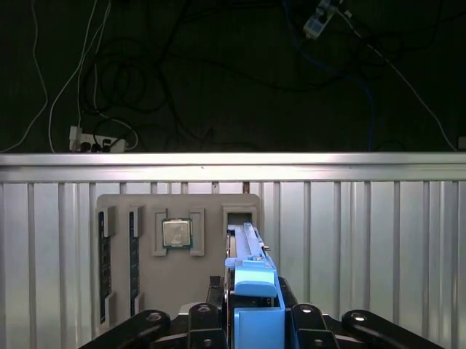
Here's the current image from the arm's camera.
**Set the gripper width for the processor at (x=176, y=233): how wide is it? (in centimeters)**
3.5 centimeters

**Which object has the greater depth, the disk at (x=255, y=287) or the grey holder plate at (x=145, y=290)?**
The grey holder plate

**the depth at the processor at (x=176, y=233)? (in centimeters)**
35.4 centimeters

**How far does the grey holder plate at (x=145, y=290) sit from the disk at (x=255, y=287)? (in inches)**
11.2 inches

